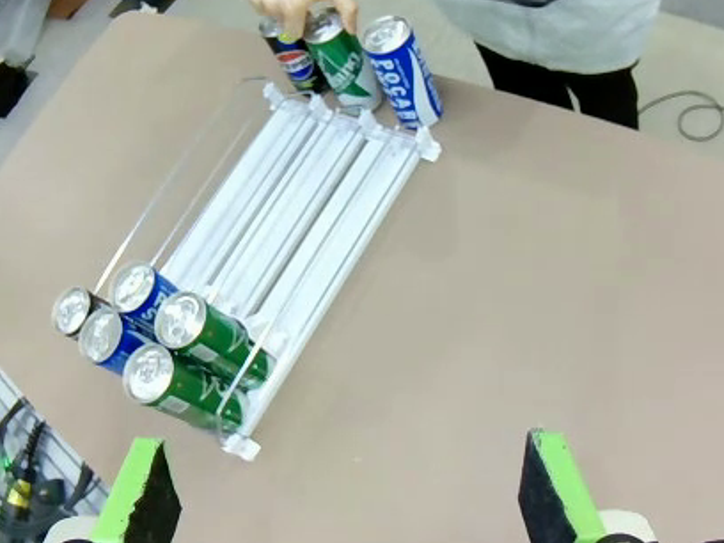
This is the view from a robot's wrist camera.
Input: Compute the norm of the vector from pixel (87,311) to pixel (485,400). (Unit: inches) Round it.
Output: 15 in.
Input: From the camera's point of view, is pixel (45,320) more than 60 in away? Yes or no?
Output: No.
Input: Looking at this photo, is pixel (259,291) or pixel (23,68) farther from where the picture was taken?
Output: Pixel (23,68).
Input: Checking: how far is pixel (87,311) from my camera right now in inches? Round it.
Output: 24 in.
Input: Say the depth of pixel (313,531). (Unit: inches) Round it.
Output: 22 in.
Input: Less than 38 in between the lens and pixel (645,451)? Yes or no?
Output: Yes.
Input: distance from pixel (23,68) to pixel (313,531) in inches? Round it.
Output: 113 in.
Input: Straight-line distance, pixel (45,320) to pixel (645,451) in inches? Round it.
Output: 29 in.
